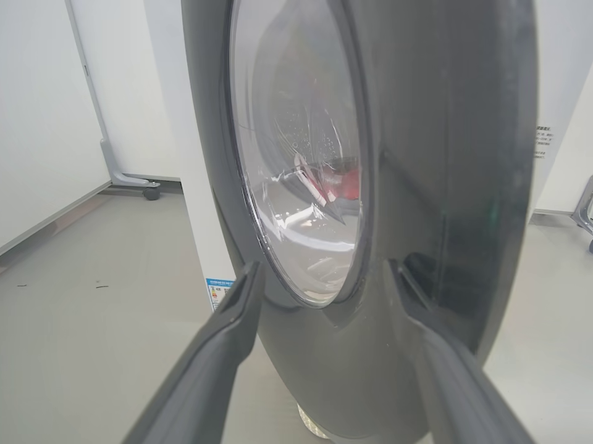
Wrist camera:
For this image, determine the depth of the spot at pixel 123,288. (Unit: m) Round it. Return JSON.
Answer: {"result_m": 0.63}
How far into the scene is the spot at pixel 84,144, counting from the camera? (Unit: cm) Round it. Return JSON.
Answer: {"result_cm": 80}
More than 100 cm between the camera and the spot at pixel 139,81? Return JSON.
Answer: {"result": false}
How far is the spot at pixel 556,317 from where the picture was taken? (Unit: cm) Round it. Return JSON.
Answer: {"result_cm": 59}
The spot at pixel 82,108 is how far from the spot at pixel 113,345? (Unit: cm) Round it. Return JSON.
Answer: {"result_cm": 59}
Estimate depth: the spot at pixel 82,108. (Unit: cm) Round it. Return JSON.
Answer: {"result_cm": 77}
